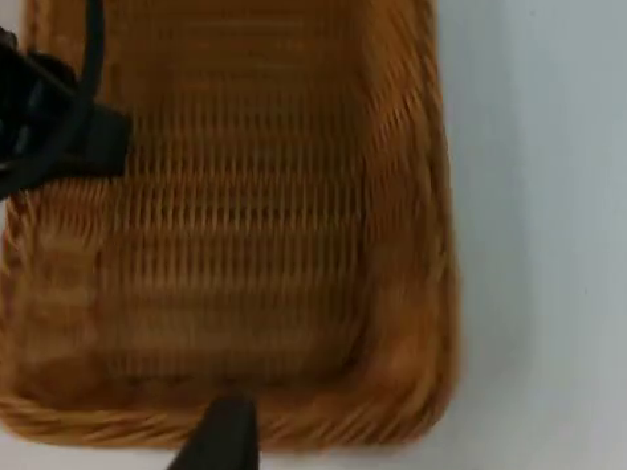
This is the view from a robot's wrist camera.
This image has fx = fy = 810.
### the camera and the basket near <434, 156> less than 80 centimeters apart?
yes

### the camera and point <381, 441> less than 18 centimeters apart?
no

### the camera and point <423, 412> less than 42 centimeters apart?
yes

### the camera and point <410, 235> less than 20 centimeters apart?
no

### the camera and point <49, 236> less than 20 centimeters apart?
no

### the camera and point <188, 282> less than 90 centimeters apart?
yes

